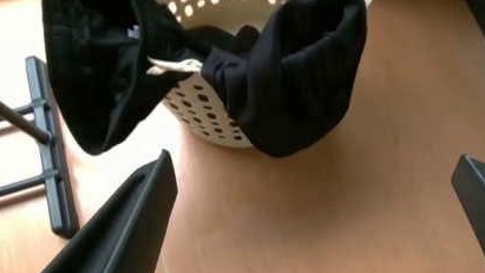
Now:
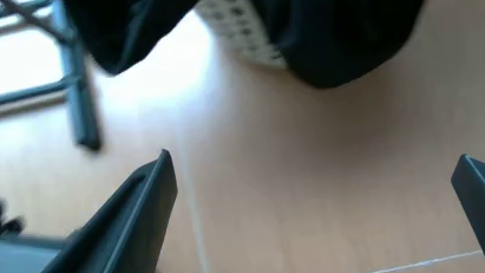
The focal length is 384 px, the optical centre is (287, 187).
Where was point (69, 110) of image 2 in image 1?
[47, 201]
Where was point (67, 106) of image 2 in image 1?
[45, 198]
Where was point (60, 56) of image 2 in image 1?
[41, 153]
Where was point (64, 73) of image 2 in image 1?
[44, 168]
